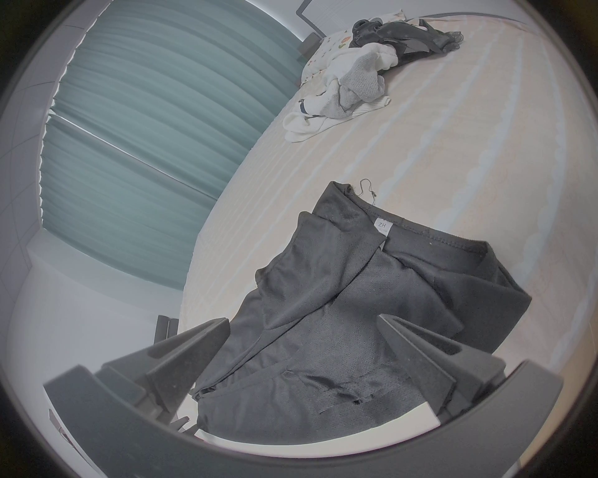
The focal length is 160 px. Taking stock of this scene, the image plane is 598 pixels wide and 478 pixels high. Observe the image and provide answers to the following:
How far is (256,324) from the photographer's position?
0.237 meters

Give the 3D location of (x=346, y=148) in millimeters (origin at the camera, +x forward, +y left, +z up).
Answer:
(252, -82, 158)

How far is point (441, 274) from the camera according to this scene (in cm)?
9.7

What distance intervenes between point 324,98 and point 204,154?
140.9 centimetres

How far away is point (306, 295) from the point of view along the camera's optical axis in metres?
0.190

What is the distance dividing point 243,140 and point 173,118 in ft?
2.199

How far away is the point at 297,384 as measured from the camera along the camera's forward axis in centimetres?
13.6

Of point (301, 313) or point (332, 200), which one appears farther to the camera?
point (332, 200)

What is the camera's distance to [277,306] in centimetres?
21.0

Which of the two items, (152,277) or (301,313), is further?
(152,277)

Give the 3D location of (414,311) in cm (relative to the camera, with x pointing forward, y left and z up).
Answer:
(10.0, -8.8, -5.5)

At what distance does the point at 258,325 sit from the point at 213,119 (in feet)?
5.203

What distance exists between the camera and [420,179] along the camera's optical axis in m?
0.142

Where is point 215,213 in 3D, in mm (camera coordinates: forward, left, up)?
(1014, 561, 172)

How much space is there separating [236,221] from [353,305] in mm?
496

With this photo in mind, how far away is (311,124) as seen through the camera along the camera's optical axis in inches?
13.78

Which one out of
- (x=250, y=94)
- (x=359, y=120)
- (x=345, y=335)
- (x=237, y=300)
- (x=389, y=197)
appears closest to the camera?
(x=345, y=335)

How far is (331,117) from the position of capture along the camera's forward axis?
0.294 meters

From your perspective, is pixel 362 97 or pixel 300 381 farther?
pixel 362 97

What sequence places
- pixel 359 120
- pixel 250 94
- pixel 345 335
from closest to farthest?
1. pixel 345 335
2. pixel 359 120
3. pixel 250 94

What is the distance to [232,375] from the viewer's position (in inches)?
8.94

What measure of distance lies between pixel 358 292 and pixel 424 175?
0.463ft

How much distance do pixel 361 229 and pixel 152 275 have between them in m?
2.711
